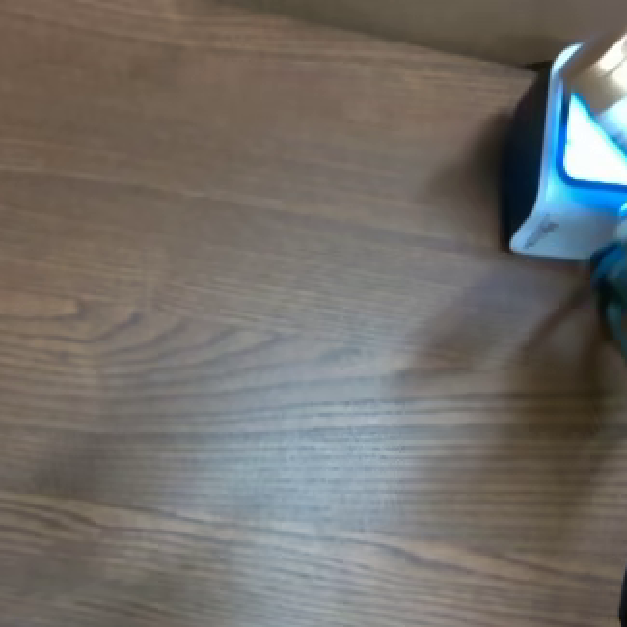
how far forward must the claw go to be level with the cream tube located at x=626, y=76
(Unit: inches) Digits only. 10.9
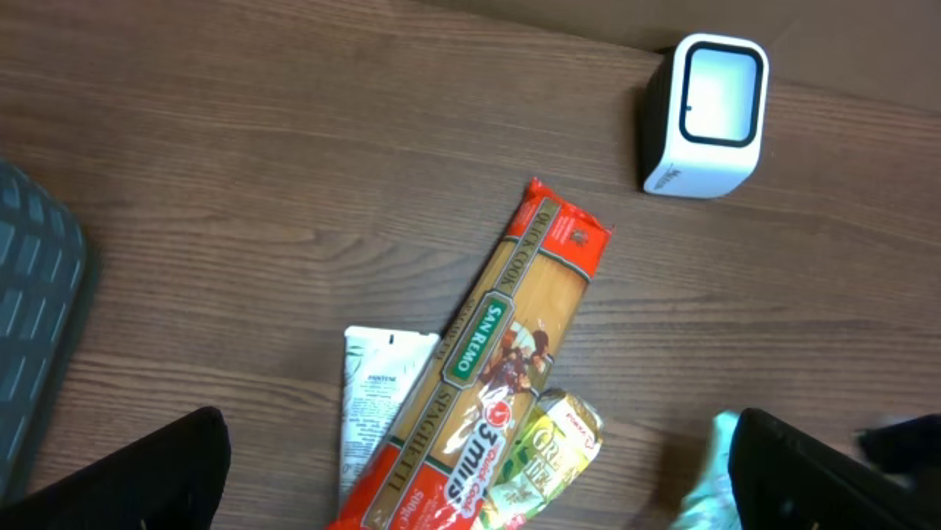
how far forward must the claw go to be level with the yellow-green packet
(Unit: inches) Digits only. 7.1
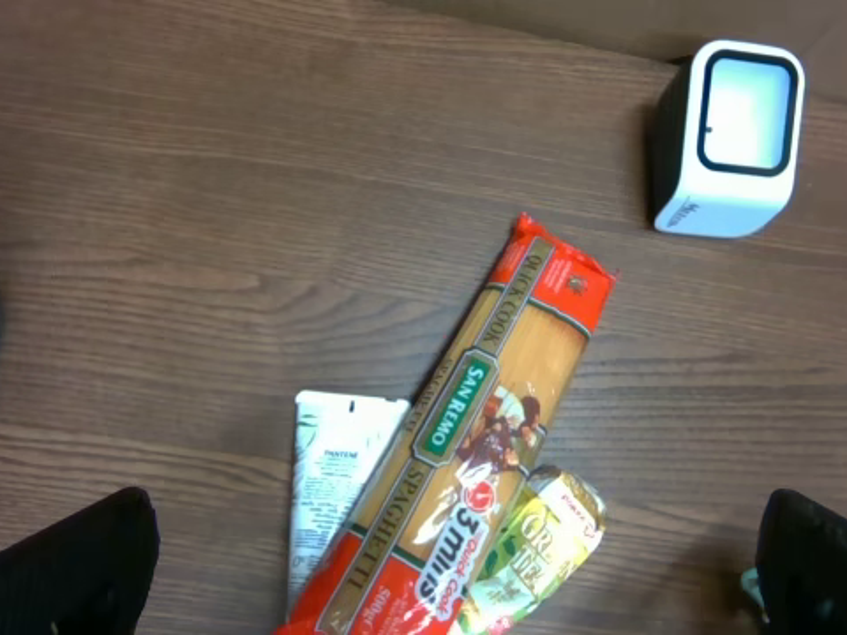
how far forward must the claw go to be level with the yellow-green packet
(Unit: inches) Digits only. 7.0
